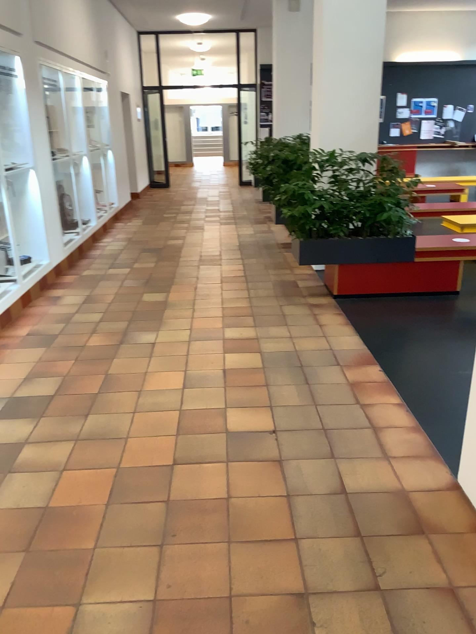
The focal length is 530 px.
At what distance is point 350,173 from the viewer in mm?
4568

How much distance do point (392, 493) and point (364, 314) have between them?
2.23 m

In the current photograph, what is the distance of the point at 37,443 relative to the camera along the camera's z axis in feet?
8.75

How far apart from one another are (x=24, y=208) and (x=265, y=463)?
3.42 meters

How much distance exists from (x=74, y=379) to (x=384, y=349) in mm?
2076

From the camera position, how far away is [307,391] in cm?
308

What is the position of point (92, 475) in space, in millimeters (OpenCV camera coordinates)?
(-663, 723, 2403)

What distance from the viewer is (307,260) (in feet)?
15.0

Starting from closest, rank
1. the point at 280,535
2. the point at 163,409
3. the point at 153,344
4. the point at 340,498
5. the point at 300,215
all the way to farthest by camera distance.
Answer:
1. the point at 280,535
2. the point at 340,498
3. the point at 163,409
4. the point at 153,344
5. the point at 300,215

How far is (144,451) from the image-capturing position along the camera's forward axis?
2570 mm

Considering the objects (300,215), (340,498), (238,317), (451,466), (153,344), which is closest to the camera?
(340,498)

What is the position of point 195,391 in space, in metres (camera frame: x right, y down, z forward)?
(-0.25, 0.44, 3.11)

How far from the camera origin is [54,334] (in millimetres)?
4043

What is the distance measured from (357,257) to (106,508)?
3.15 meters

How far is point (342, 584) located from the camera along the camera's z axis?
181 cm

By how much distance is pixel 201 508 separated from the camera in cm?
218

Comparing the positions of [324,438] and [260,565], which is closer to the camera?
[260,565]

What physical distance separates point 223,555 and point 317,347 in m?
1.97

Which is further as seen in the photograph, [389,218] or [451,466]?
[389,218]

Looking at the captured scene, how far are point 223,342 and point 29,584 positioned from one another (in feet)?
7.14

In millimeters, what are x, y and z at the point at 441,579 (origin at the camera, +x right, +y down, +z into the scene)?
(697, 901, 1816)

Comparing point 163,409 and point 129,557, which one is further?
point 163,409

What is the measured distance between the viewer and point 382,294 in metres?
4.71
